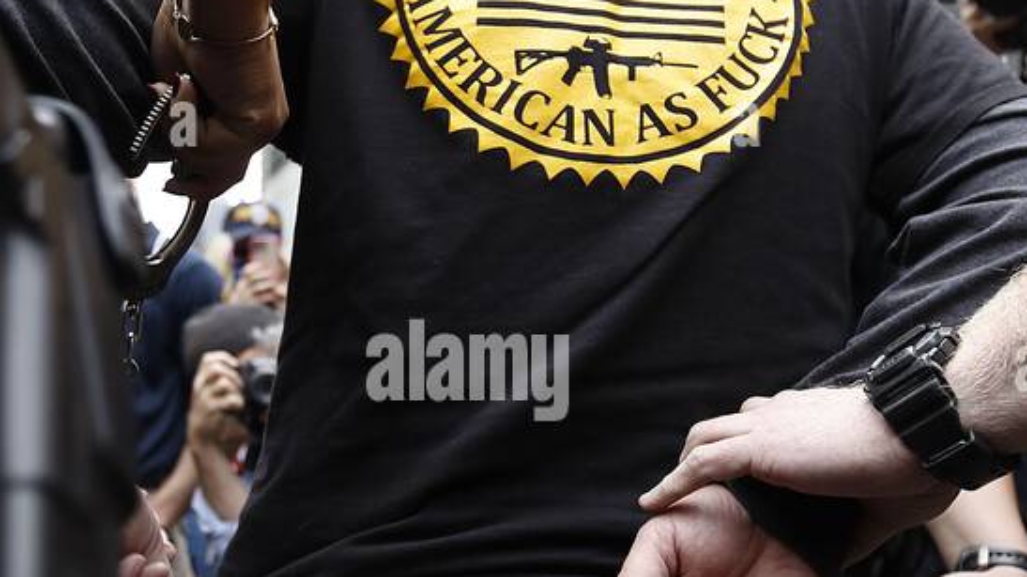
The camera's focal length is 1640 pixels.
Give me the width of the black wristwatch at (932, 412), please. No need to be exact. Just about 4 cm.
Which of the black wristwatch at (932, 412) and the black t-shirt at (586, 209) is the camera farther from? The black t-shirt.
